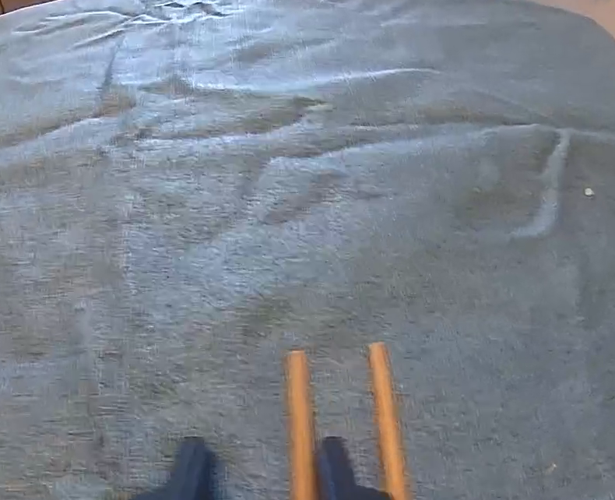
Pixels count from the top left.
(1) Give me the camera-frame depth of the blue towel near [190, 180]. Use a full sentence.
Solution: From the lens, the blue towel near [190, 180] is about 18 cm away.
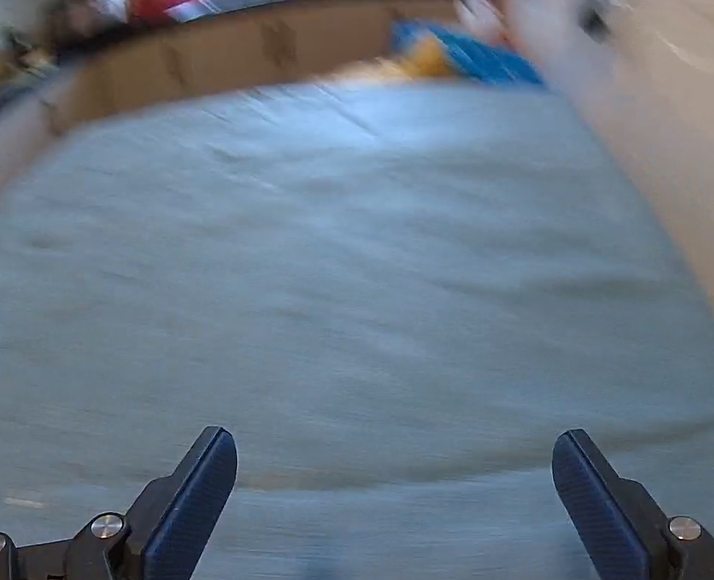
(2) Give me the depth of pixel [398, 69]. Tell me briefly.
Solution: From the lens, pixel [398, 69] is about 83 cm away.
